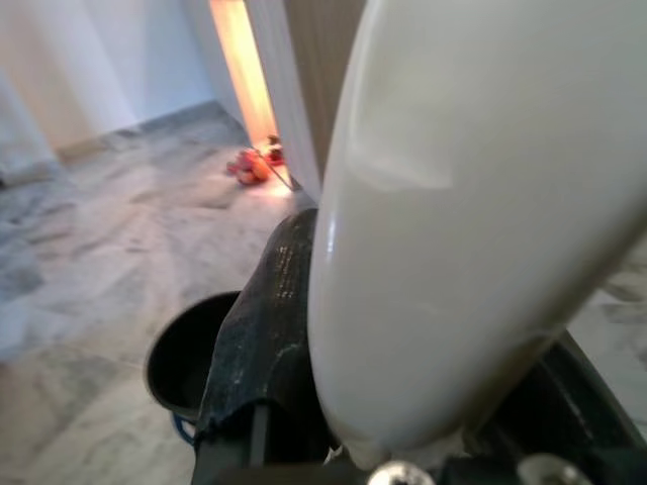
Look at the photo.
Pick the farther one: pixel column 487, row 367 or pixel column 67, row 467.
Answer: Pixel column 67, row 467
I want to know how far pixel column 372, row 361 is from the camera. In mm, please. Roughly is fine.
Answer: 67 millimetres
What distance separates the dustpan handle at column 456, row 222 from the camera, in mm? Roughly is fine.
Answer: 59 millimetres
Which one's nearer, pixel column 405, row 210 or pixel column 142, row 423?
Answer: Pixel column 405, row 210
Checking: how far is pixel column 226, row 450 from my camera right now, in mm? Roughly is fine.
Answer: 66 millimetres
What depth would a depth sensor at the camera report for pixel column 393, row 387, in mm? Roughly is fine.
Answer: 67 millimetres
